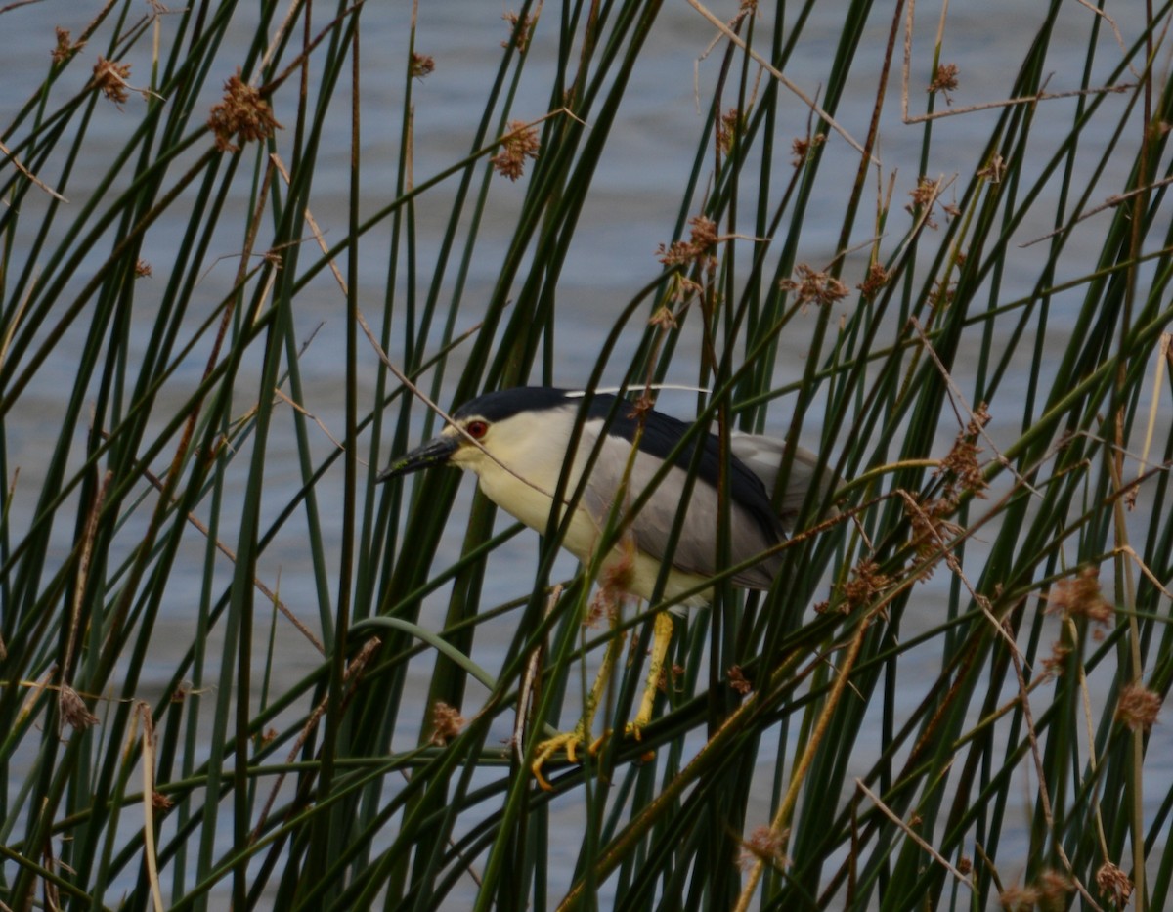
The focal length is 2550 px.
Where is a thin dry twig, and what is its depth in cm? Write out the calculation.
Position in the image: (914, 835)
Edge pixels: (855, 781), (976, 891)
Span in the image = √((976 − 855)² + (891 − 781)²) = 164 px
Physical span ≈ 13.9 cm
Distance from the camera = focal length × physical span / span in the image = 2550 × 13.9 / 164 = 216.1 cm
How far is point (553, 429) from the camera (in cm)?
287.8
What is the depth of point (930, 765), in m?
2.333
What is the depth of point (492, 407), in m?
2.783
